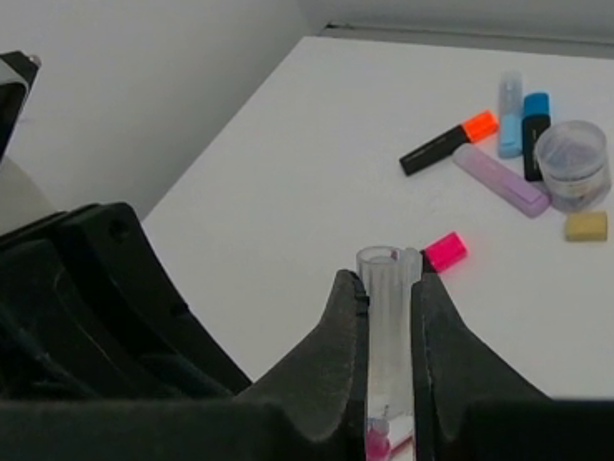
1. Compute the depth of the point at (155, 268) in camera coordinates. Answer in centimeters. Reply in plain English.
Somewhere near 22.1 centimeters.
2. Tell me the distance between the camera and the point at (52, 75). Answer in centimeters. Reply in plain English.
The depth is 79.3 centimeters.
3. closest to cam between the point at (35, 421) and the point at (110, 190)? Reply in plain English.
Going with the point at (35, 421).
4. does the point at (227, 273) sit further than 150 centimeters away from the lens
nope
